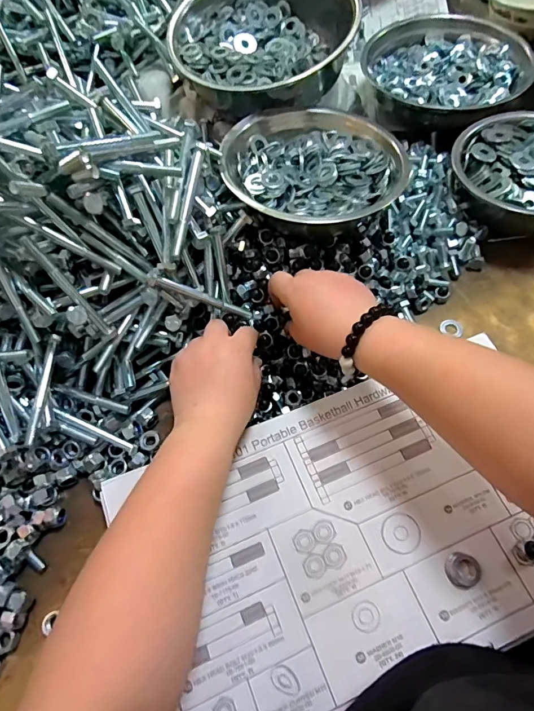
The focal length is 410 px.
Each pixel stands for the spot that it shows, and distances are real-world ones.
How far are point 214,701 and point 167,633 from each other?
11.3 centimetres

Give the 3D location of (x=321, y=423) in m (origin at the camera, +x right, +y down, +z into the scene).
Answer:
(0.050, 0.061, 0.374)

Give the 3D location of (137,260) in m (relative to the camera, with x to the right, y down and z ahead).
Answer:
(-0.119, -0.087, 0.382)

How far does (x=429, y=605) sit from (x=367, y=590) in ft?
0.15

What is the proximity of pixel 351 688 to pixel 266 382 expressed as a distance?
9.67 inches

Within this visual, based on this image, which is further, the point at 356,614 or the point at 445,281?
the point at 445,281

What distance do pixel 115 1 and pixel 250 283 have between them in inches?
17.85

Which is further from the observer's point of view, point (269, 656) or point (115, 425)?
point (115, 425)

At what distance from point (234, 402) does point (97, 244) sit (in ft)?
0.60

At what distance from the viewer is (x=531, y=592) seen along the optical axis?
1.027ft

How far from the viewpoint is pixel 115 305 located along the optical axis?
1.335 feet

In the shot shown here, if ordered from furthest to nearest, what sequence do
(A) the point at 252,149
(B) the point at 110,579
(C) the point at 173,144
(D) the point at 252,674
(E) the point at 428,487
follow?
1. (A) the point at 252,149
2. (C) the point at 173,144
3. (E) the point at 428,487
4. (D) the point at 252,674
5. (B) the point at 110,579

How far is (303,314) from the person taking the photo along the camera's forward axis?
0.33 meters

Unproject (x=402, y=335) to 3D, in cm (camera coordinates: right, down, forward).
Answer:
(9.5, -1.4, 29.2)

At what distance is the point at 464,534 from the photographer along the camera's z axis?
33.2 centimetres

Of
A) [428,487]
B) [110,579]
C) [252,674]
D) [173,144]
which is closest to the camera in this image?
[110,579]

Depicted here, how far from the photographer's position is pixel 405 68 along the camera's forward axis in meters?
0.60

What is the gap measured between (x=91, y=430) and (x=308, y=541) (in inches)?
8.56

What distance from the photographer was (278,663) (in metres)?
0.30

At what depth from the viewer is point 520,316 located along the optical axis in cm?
44.4

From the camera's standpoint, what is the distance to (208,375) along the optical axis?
0.33m

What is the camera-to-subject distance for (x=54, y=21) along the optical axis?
52.9cm

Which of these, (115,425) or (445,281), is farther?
(445,281)
